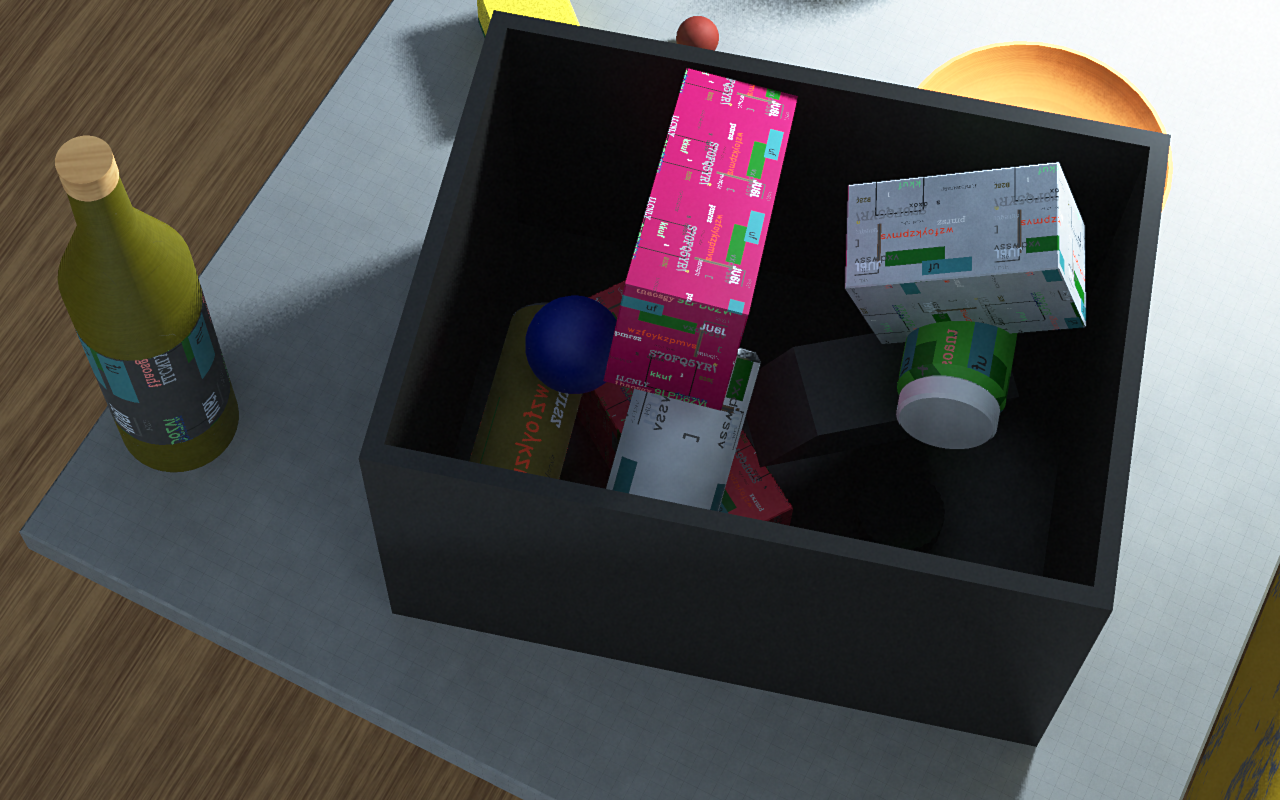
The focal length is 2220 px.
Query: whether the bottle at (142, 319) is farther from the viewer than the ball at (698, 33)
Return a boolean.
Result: False
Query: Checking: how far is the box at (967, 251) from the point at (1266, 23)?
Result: 0.50 meters
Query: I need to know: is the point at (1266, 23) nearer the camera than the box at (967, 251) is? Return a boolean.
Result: False
